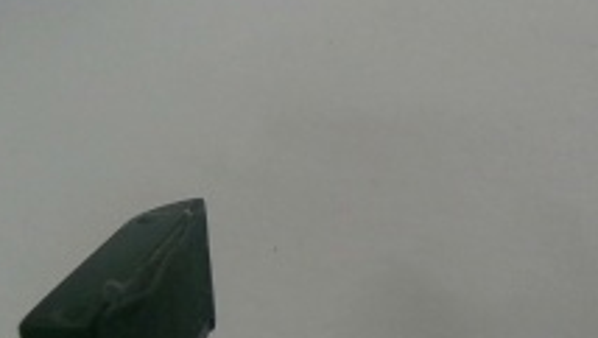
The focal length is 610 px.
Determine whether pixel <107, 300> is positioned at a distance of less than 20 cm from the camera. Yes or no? yes
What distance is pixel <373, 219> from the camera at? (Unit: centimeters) 15.9
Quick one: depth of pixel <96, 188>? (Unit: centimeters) 17.4
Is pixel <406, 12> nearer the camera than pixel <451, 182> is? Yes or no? no
